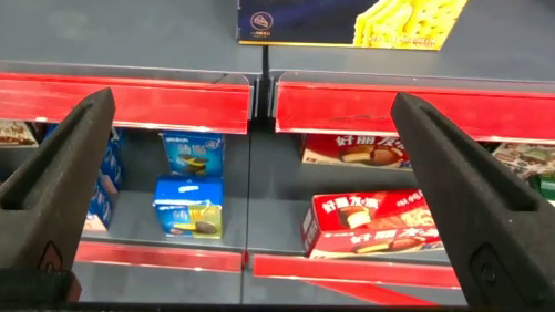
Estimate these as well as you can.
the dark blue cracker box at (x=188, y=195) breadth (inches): 3.7
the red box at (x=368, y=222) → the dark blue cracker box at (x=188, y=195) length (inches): 9.6
